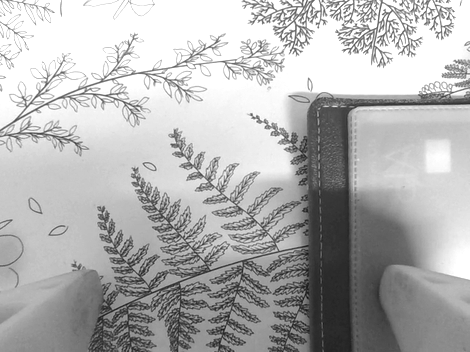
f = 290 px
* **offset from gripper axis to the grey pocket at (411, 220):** 5.7 cm to the right; 1.7 cm up.
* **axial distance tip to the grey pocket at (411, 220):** 1.0 cm.
